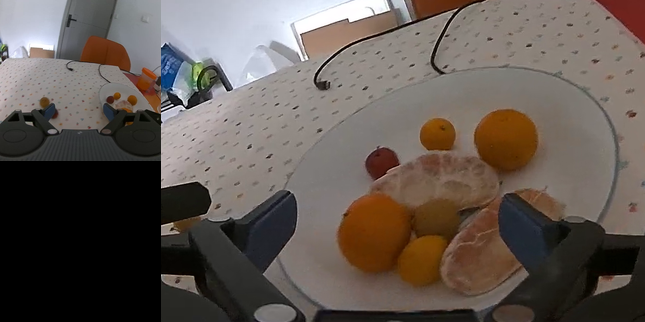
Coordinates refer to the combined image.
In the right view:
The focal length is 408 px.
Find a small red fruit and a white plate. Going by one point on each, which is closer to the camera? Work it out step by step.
Small red fruit: pixel (382, 161), depth ≈ 27.7 cm
White plate: pixel (564, 122), depth ≈ 23.6 cm
Comparison: 23.6 < 27.7
Answer: white plate
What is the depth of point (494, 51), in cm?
40.3
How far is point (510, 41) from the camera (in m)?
0.410
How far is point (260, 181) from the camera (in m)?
0.357
